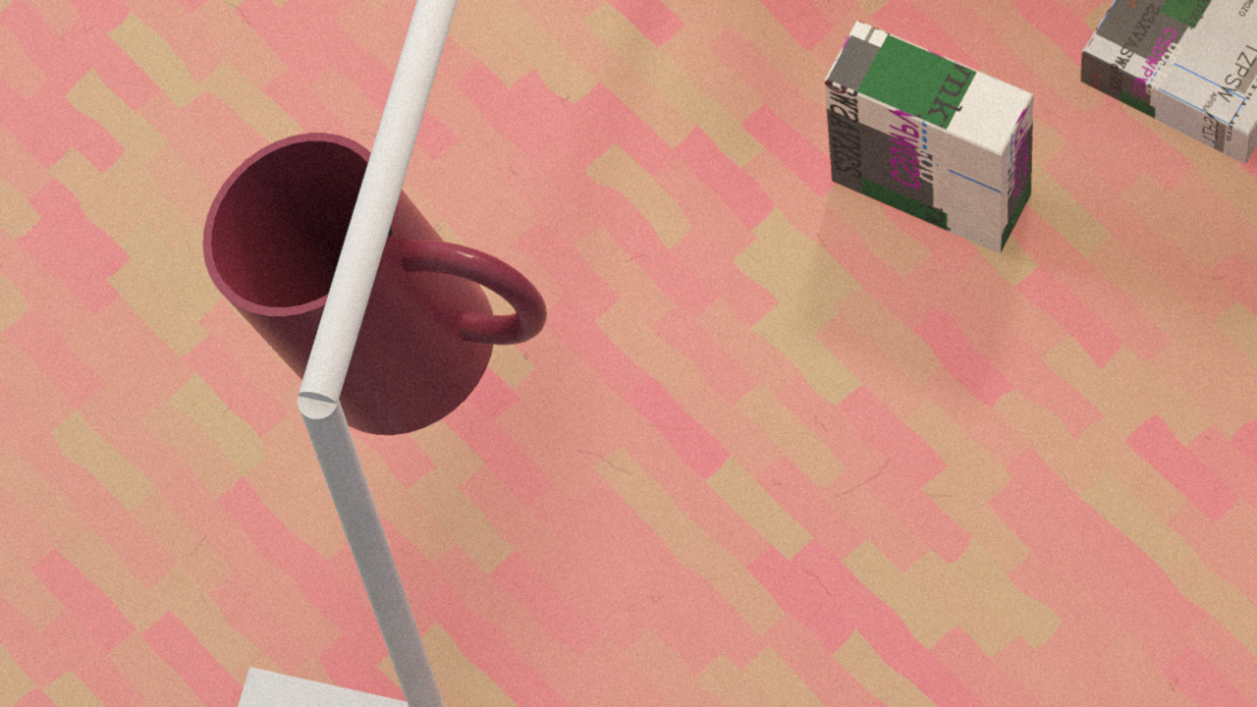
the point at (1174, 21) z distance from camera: 6 ft
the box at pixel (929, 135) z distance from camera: 6 ft
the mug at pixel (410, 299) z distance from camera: 5 ft
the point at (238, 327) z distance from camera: 6 ft
